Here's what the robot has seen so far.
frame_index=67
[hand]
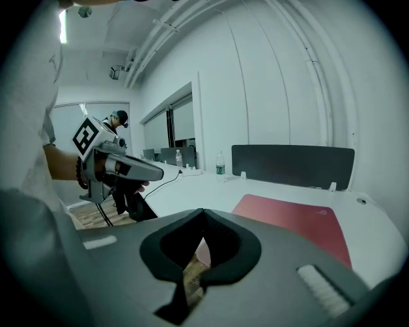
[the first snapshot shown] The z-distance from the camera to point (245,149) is 636 mm.
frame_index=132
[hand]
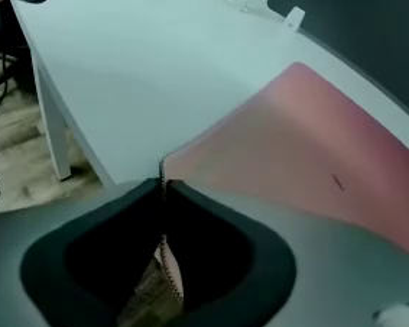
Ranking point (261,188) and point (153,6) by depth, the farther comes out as point (153,6).
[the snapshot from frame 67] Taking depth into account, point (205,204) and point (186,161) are 721 mm apart.
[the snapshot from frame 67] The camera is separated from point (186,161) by 1101 mm.
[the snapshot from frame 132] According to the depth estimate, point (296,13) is 456 mm from the camera.
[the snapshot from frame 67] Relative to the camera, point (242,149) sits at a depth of 652 mm.
